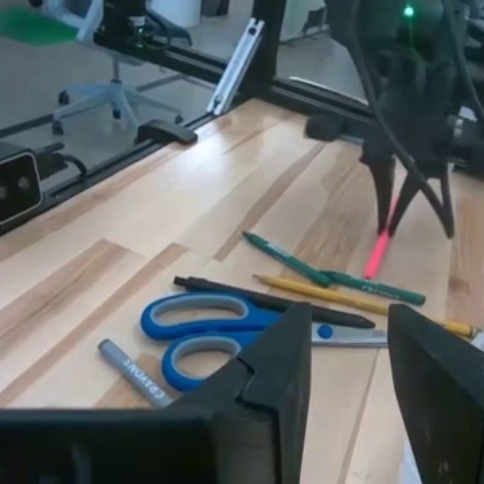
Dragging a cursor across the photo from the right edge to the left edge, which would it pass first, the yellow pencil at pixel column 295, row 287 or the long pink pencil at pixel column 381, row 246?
the long pink pencil
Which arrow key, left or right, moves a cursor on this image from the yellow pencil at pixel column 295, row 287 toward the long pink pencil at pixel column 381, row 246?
right
